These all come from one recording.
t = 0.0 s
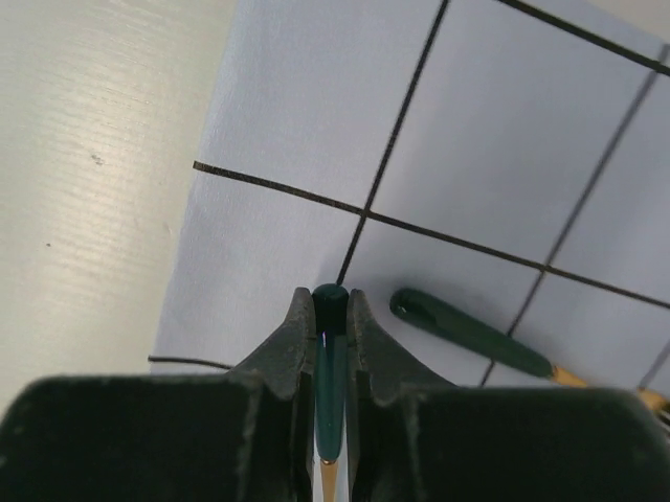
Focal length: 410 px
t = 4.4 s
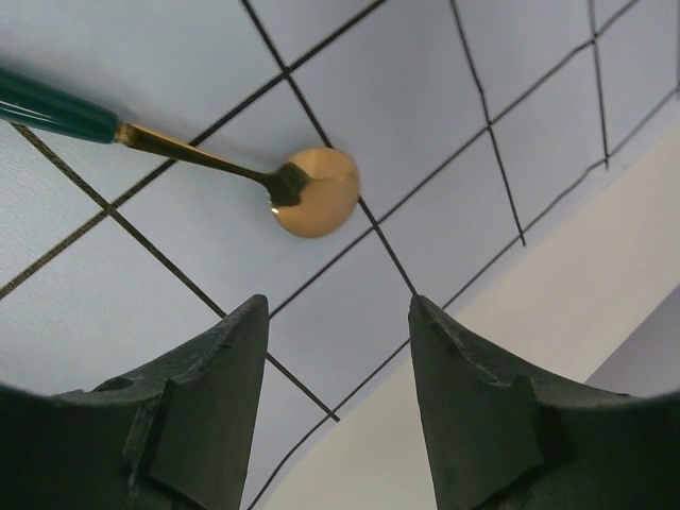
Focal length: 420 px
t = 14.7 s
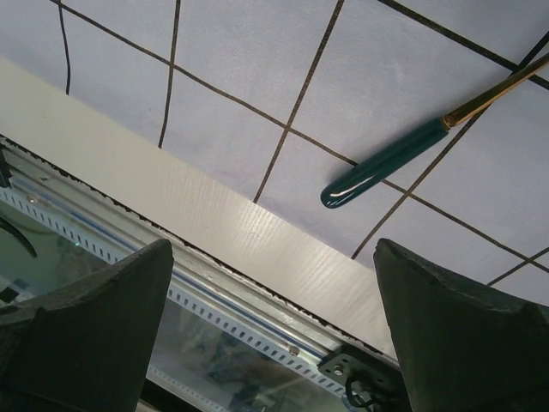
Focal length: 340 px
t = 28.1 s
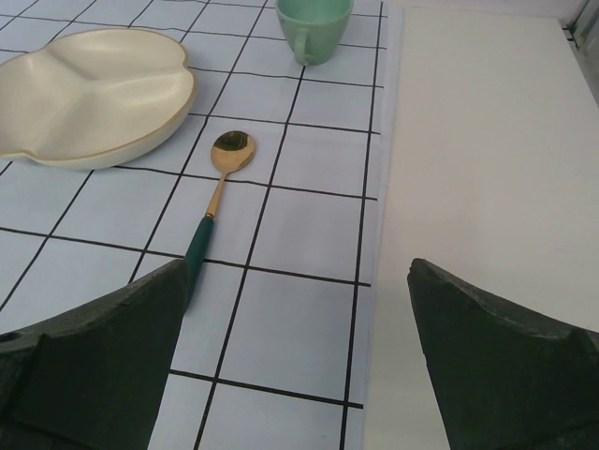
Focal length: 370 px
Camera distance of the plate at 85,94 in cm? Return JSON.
{"estimate_cm": 35.6}

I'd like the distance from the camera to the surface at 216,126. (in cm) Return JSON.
{"estimate_cm": 37.0}

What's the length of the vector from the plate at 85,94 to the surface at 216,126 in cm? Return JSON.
{"estimate_cm": 13.0}

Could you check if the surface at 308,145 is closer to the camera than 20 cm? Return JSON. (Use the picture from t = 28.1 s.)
{"estimate": false}

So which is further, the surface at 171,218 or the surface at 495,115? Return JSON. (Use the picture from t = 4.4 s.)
{"estimate": "surface at 495,115"}

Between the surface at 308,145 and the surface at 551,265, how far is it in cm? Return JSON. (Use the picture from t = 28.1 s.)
{"estimate_cm": 22.7}

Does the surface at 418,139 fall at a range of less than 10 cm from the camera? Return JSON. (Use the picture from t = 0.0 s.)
{"estimate": false}

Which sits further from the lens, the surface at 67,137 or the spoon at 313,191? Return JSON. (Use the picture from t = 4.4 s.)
{"estimate": "spoon at 313,191"}

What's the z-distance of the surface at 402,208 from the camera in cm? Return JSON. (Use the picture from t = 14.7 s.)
{"estimate_cm": 21.0}

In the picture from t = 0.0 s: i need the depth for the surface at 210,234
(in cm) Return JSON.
{"estimate_cm": 15.5}

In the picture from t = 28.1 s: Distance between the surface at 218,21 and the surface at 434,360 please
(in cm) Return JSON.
{"estimate_cm": 52.1}

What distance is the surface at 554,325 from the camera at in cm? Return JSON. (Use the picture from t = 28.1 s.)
{"estimate_cm": 8.1}

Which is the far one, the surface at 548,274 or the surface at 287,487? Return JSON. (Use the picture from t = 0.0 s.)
{"estimate": "surface at 548,274"}

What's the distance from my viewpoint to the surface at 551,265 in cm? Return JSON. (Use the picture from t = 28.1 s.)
{"estimate_cm": 27.8}

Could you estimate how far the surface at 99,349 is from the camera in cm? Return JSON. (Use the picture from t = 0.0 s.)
{"estimate_cm": 16.9}

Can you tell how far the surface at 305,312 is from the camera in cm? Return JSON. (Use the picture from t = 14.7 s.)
{"estimate_cm": 32.9}

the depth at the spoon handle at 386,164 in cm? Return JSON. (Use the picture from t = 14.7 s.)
{"estimate_cm": 18.6}

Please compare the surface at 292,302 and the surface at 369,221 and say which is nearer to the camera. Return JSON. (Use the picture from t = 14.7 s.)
{"estimate": "surface at 369,221"}

